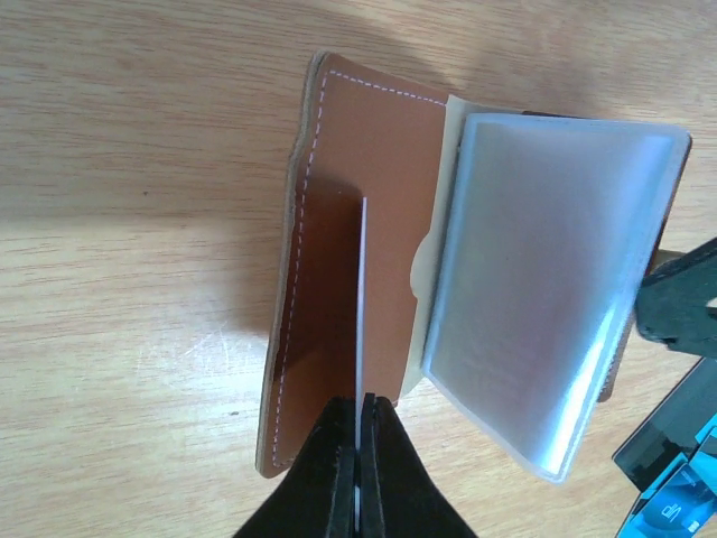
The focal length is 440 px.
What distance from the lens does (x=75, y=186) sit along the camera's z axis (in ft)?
0.38

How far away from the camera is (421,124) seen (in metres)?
0.13

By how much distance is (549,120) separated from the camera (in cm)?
11.9

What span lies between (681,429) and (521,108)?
0.788ft

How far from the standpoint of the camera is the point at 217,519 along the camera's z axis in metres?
0.17

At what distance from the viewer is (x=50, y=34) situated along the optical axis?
0.10 m

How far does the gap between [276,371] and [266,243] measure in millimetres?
43

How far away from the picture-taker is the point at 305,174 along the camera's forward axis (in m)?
0.11

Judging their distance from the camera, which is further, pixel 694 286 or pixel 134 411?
pixel 134 411

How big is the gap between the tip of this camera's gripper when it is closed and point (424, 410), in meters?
0.10

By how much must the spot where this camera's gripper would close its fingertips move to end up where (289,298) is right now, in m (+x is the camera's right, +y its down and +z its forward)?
(-0.017, -0.025, 0.018)

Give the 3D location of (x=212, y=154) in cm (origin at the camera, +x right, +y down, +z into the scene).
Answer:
(-4.1, -3.2, 12.6)

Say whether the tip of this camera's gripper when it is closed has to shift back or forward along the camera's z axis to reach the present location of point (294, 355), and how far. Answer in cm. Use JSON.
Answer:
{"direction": "forward", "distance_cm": 2.1}

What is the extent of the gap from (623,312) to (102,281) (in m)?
0.14

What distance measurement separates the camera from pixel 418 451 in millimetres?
192

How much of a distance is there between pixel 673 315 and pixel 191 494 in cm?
16.3

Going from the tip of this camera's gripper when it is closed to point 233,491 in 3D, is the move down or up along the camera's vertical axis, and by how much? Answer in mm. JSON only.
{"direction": "down", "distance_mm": 51}

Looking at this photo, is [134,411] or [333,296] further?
[134,411]

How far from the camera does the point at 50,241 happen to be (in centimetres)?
11.8

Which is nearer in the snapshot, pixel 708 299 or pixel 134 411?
pixel 708 299

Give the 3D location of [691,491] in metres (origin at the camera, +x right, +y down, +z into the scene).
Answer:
(0.229, 0.153, 0.296)

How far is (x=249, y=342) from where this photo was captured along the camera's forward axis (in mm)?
148

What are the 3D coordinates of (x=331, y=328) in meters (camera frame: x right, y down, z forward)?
(-0.007, 0.017, 0.122)

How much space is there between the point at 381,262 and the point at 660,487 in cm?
28.0

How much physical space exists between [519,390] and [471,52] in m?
0.11
